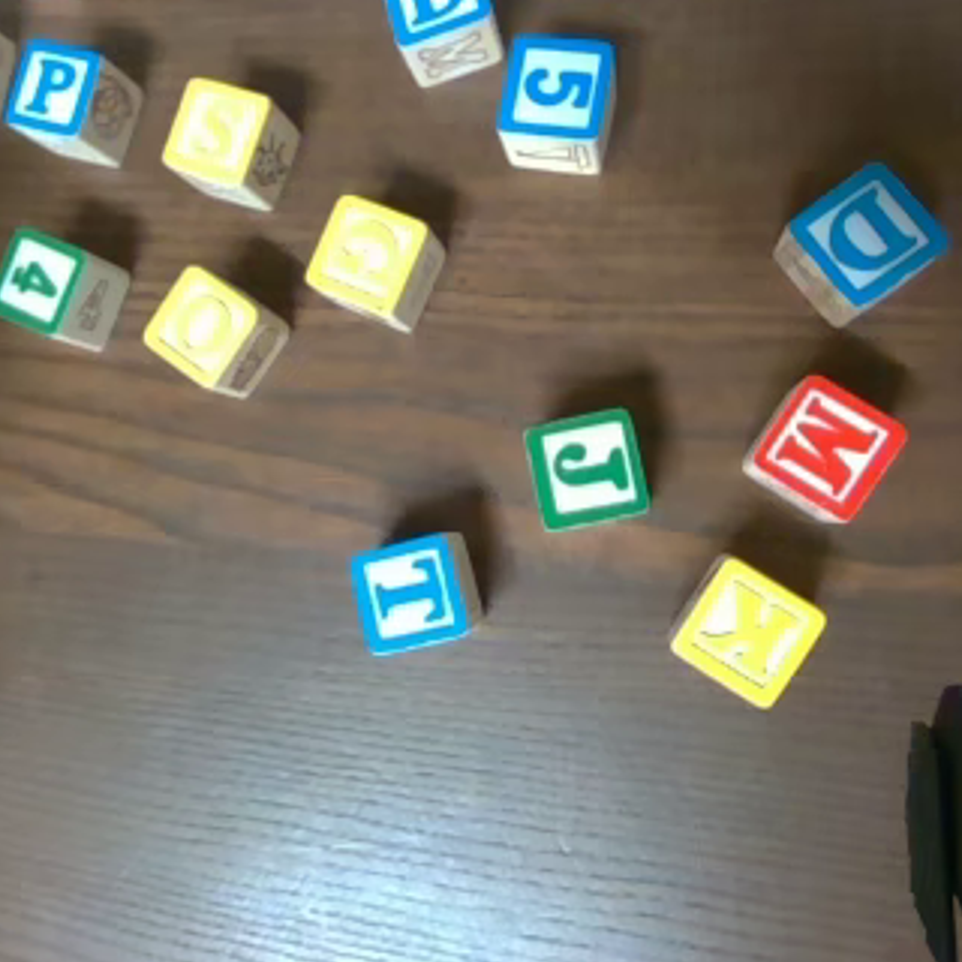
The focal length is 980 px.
Reading the photo row by row from the top, which of the yellow block located at (750, 629) or the cube located at (864, 238) would you reach first?
the cube
If this photo were printed on thin paper and viewed from the back against a light, which side would the yellow block located at (750, 629) be on, right or left?
left
Cutting away the image from the top down, is the cube located at (864, 238) gone before the yellow block located at (750, 629)?
yes
Turned upside down by a half turn, would the image show the cube located at (864, 238) in its right half?
no
